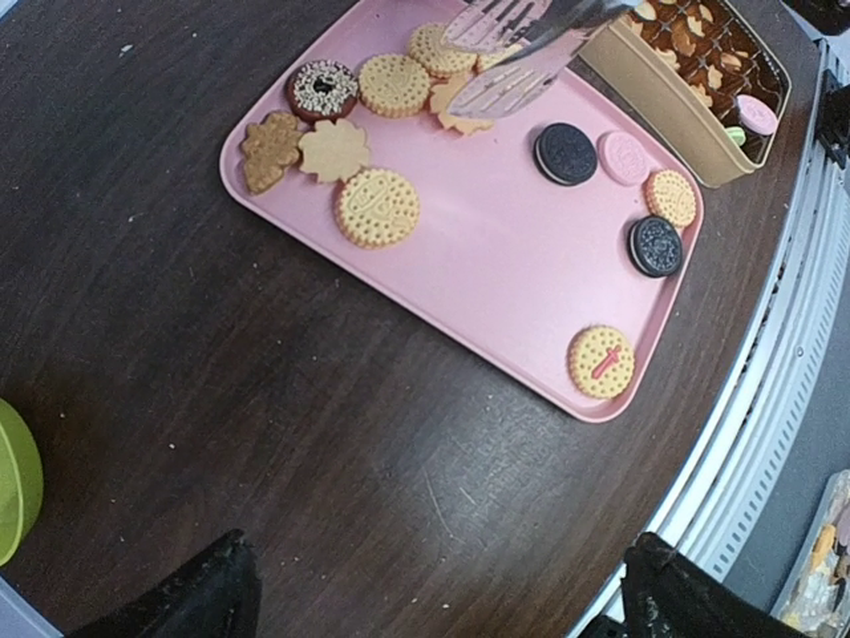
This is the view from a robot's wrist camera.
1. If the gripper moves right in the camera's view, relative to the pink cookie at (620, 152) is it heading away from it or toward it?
toward it
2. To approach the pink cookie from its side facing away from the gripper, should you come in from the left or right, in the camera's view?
right
